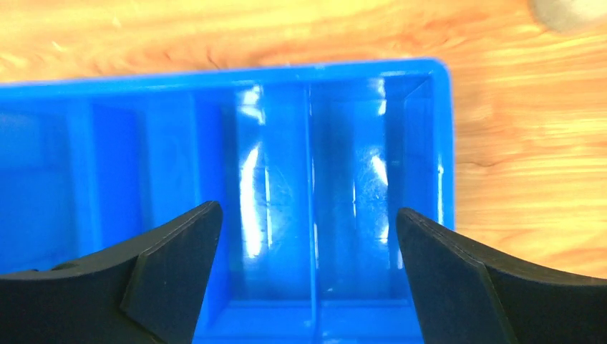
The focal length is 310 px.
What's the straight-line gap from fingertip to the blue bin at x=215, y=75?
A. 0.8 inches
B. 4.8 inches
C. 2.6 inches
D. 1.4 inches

B. 4.8 inches

